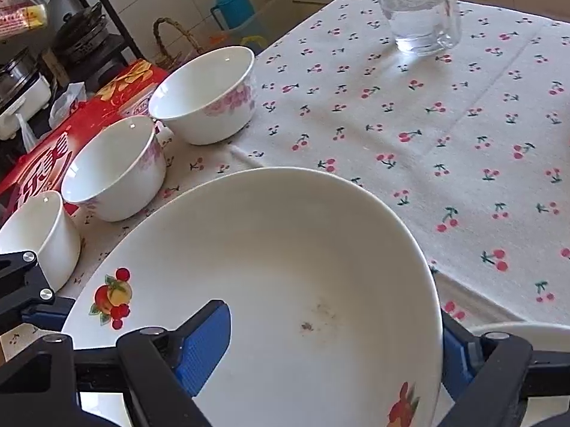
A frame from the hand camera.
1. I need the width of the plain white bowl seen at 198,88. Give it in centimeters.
About 9 cm
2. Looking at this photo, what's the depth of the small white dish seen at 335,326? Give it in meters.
About 0.15 m
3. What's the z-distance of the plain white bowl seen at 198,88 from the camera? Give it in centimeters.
About 43 cm
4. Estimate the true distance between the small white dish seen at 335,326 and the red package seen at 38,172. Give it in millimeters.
About 645 mm
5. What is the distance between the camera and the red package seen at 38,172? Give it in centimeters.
About 60 cm
